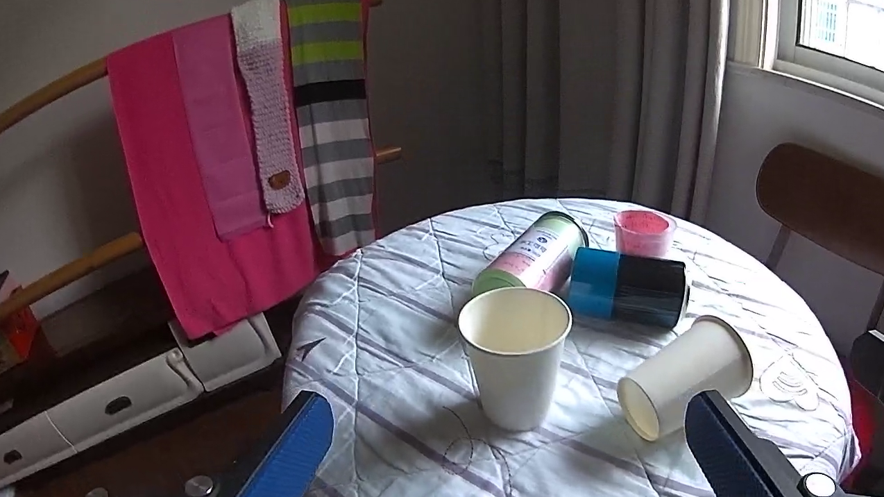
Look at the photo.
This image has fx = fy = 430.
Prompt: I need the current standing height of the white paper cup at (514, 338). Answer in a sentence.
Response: Its top is 8.2 centimetres up.

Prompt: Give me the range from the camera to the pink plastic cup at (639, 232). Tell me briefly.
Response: About 46.4 centimetres.

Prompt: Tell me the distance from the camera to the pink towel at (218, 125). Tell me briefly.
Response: 84.1 centimetres.

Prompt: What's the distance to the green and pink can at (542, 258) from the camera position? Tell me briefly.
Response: Maybe 39.8 centimetres.

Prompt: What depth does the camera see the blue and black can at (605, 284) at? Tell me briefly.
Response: 38.6 centimetres from the camera.

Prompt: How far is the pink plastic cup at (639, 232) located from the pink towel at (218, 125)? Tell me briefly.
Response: roughly 99.2 centimetres

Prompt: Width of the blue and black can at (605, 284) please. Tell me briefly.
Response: Best guess: 6.1 centimetres.

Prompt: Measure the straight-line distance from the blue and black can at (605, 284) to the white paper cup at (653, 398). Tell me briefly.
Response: About 14.3 centimetres.

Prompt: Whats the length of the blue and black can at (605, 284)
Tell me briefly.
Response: Around 11.2 centimetres long.

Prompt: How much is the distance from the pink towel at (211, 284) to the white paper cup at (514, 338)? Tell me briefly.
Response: Roughly 101.7 centimetres.

